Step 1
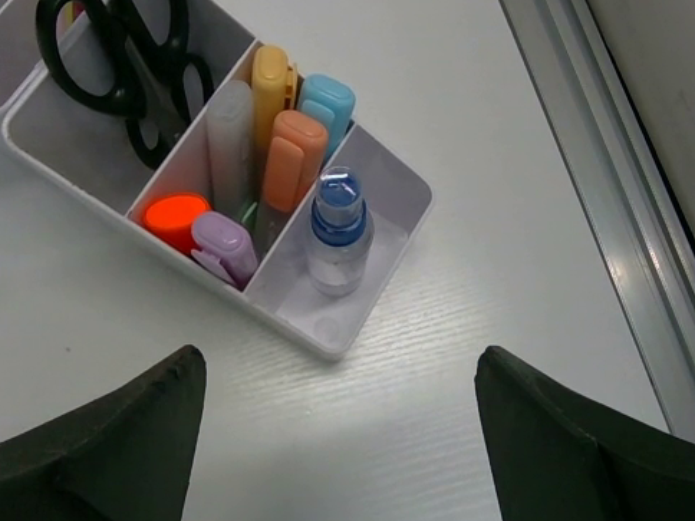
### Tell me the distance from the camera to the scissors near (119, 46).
~21.2 cm

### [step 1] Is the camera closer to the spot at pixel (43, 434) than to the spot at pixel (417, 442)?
yes

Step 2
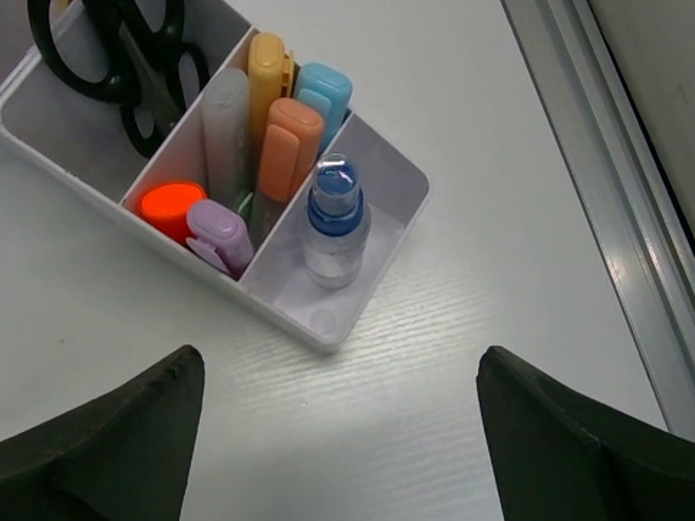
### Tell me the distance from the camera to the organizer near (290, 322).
~23.9 cm

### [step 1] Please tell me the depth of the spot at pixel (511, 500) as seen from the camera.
~11.7 cm

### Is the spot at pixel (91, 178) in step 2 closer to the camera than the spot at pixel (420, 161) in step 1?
yes

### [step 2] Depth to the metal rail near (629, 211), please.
~35.3 cm

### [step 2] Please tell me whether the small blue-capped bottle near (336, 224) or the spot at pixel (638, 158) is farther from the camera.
the spot at pixel (638, 158)

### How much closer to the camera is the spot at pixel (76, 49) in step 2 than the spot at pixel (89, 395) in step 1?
9.6 cm

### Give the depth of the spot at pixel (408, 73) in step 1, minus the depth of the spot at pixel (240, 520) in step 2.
7.0 cm

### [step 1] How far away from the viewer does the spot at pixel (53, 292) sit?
~31.6 cm

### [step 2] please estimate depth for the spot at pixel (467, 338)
~31.6 cm

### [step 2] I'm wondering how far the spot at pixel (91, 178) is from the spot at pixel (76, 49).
~6.5 cm

